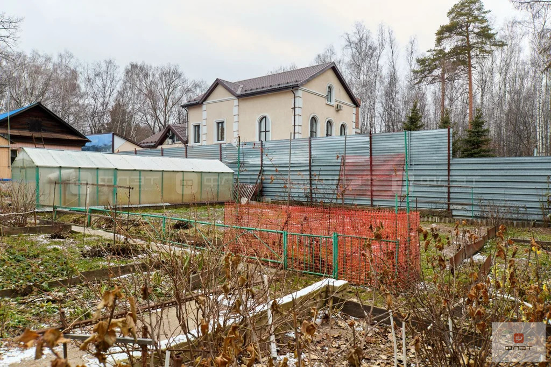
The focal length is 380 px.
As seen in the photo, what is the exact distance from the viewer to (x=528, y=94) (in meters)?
33.6

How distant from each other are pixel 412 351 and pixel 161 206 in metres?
15.2

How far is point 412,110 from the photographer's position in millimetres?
24188

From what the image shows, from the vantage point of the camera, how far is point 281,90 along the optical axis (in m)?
24.7

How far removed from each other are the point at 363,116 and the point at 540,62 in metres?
15.6

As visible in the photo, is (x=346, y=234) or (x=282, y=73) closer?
(x=346, y=234)

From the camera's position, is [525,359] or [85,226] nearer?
[525,359]

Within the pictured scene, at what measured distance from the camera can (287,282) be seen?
5375mm

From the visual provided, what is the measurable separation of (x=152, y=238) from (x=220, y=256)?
0.60 metres

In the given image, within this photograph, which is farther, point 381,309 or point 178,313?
point 381,309

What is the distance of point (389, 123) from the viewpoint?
1560 inches

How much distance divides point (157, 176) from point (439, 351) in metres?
17.1

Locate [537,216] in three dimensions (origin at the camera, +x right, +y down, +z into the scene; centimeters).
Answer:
(905, 113, 1297)

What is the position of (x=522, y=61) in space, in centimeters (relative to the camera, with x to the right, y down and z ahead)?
(2228, -1106, 3388)

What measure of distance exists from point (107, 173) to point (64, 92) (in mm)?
34736

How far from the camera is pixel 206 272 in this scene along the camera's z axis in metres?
3.15

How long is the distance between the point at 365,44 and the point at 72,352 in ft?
125

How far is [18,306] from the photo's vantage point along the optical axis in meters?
4.76

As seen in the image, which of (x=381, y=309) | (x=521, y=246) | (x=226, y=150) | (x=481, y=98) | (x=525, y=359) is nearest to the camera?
(x=525, y=359)

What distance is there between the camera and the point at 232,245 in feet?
20.6

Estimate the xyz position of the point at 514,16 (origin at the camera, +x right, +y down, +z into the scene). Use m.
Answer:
(19.63, -13.67, 30.78)

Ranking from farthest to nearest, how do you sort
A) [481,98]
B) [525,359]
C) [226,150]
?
[481,98] > [226,150] > [525,359]

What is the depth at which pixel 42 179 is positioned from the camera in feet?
48.0
